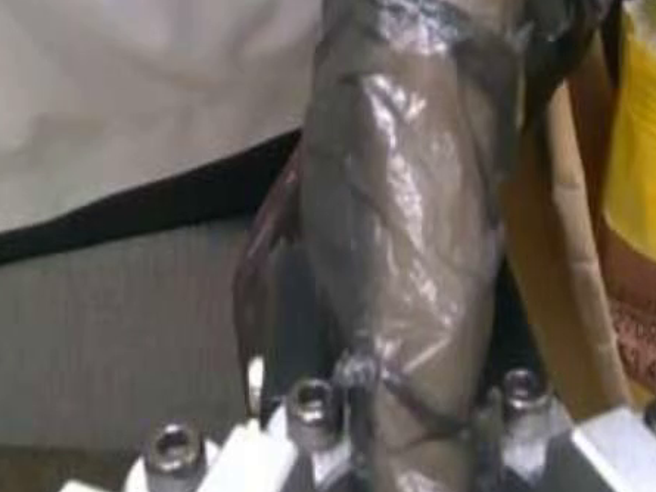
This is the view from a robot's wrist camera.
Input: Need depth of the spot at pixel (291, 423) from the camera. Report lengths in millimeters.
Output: The spot at pixel (291, 423) sits about 104 mm away.
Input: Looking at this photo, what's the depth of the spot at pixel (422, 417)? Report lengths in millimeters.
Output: Estimated at 100 mm.
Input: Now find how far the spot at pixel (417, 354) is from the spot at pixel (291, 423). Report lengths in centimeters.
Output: About 2.0 cm.
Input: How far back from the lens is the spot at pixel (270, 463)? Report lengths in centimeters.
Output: Around 9.1 cm.
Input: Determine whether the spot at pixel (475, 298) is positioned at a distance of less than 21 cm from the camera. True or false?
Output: True.
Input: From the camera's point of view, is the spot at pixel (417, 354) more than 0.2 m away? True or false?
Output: False.
